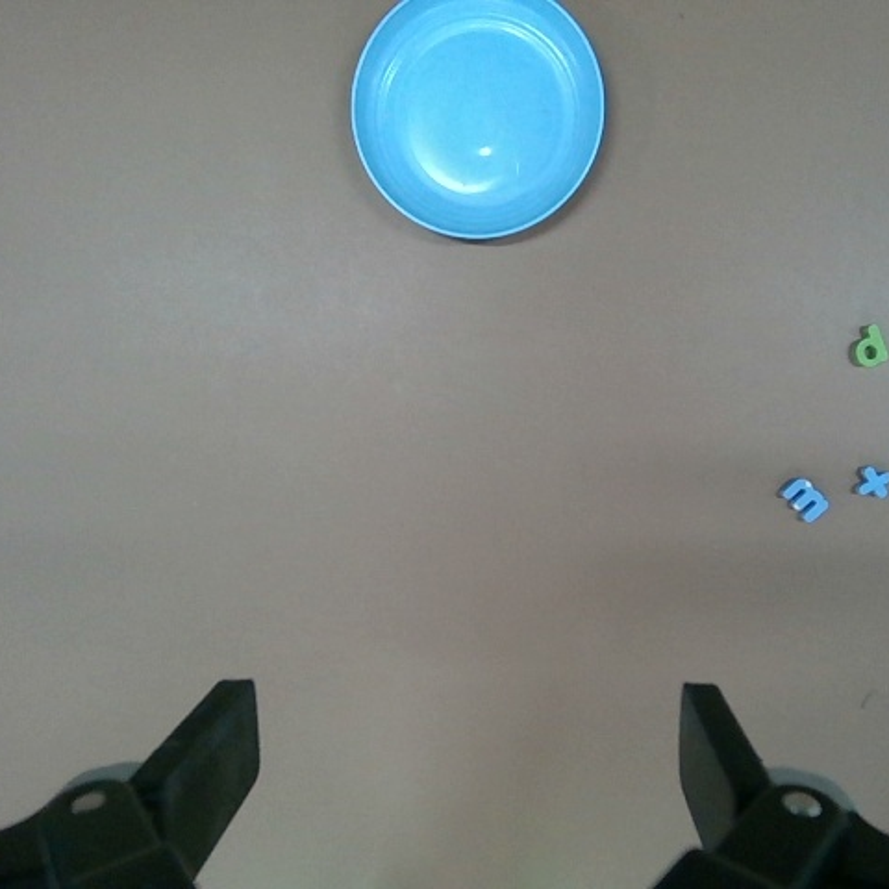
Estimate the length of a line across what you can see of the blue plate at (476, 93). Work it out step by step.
Physical size: about 19.7 cm
Edges: (352, 119), (602, 119)
Apparent size = 602 - 352 = 250 px
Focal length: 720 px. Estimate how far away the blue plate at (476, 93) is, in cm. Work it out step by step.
Distance from the camera = focal length * physical size / apparent size = 720 * 19.7 / 250 = 56.7 cm
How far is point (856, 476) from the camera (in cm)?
61.4
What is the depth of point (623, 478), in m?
0.62
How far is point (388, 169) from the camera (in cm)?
57.7
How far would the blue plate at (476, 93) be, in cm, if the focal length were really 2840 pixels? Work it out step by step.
Distance from the camera = focal length * physical size / apparent size = 2840 * 19.7 / 250 = 223.8 cm
